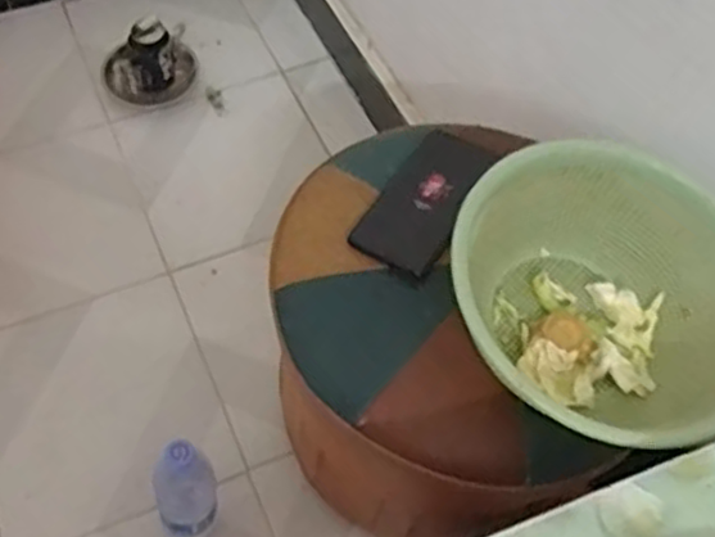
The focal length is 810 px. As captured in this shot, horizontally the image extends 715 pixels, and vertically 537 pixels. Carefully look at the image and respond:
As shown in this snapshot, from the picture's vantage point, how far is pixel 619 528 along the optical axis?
51.9 cm

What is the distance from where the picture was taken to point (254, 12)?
1362 millimetres

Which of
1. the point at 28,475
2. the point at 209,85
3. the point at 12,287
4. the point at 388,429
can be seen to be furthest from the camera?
the point at 209,85

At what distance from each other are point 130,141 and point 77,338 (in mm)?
349

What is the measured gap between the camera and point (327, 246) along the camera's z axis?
731 mm

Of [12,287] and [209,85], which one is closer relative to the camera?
[12,287]

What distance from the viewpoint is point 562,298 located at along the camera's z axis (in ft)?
2.323

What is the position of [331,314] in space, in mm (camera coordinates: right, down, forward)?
(-24, 39, 711)

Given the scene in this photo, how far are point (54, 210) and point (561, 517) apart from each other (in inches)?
34.12

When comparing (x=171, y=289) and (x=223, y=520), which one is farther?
(x=171, y=289)

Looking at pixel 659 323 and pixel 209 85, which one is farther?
pixel 209 85

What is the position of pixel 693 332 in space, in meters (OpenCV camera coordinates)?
(0.259, 0.048, 0.687)

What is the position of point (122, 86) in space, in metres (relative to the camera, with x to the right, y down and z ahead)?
(-0.378, -0.293, 1.258)

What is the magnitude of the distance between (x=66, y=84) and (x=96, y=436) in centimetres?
62.8

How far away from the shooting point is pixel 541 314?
704 millimetres

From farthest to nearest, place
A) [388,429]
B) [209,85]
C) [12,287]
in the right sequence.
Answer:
[209,85]
[12,287]
[388,429]

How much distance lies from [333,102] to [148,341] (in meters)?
0.488

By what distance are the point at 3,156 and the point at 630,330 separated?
0.952 meters

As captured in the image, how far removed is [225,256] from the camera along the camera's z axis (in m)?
1.143

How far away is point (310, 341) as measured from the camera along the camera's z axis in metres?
0.703

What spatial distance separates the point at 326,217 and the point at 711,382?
32.7 centimetres

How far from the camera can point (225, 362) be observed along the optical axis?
41.67 inches

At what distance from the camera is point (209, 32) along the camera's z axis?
4.407ft
